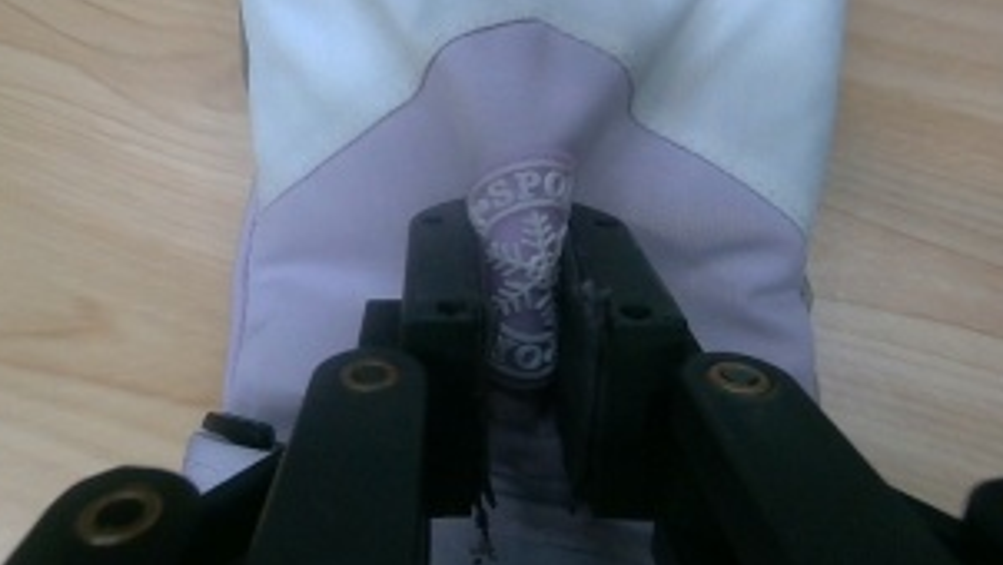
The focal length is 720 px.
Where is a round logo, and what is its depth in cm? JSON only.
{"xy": [529, 297], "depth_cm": 9.2}
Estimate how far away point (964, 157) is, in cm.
15.2
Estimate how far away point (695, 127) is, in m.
0.111
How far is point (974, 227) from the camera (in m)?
0.146
